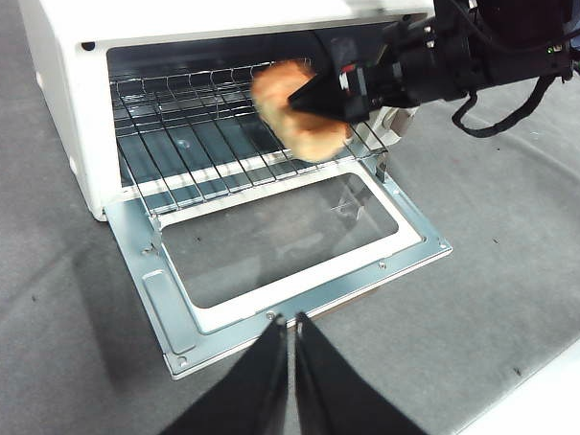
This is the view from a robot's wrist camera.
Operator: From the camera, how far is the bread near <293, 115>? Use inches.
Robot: Around 15.6 inches.
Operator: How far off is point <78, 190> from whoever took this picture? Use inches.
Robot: The depth is 16.8 inches.
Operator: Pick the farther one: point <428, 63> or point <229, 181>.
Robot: Point <229, 181>, it's more distant.
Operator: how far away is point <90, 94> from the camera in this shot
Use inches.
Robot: 11.0 inches.
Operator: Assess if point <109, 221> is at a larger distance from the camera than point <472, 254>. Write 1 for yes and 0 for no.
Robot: 0
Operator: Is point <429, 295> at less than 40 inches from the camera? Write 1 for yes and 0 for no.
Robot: 1
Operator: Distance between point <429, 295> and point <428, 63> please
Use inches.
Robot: Around 9.2 inches, point to point.
